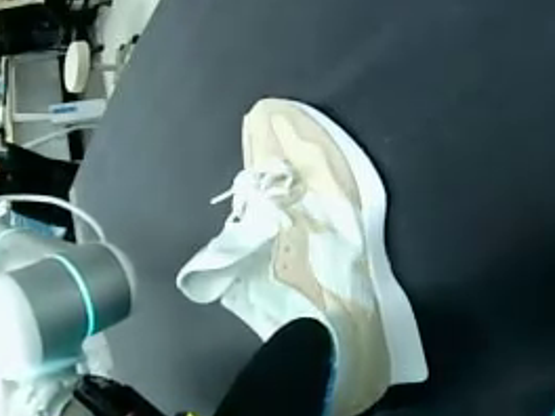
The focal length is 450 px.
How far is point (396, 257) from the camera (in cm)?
34.8
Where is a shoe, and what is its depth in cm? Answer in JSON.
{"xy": [299, 246], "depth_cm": 30.9}
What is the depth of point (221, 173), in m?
0.546
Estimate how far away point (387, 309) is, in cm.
33.0
